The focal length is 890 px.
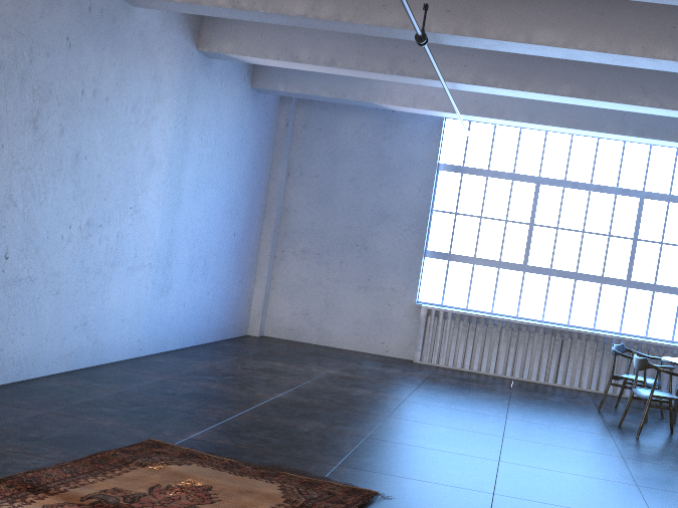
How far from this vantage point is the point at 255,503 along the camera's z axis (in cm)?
492

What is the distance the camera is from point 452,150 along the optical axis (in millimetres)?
13380

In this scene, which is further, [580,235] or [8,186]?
[580,235]

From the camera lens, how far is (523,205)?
13134 mm

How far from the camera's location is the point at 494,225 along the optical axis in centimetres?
1322

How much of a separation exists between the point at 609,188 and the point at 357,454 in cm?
776

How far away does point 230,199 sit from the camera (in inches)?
475

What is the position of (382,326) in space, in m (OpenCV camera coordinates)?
(0.65, 1.10, 13.42)

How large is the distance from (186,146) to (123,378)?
311 centimetres

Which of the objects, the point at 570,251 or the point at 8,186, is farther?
the point at 570,251

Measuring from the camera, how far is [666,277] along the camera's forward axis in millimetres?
12664

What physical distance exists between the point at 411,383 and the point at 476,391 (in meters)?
0.84

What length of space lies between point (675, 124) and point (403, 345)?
501cm

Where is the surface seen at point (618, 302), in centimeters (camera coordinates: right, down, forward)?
(411, 71, 1280)

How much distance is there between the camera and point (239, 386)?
8911mm

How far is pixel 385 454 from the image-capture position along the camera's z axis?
671cm

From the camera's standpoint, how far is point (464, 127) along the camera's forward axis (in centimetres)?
1171

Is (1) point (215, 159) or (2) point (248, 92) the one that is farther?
(2) point (248, 92)

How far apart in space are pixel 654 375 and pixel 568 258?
2.11 meters

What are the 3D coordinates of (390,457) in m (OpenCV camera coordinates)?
(0.38, 1.53, 6.63)

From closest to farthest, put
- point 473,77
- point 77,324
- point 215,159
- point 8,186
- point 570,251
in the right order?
point 8,186 < point 77,324 < point 473,77 < point 215,159 < point 570,251

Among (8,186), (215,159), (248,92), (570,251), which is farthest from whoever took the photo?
(570,251)

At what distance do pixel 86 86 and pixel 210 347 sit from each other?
4.35 m
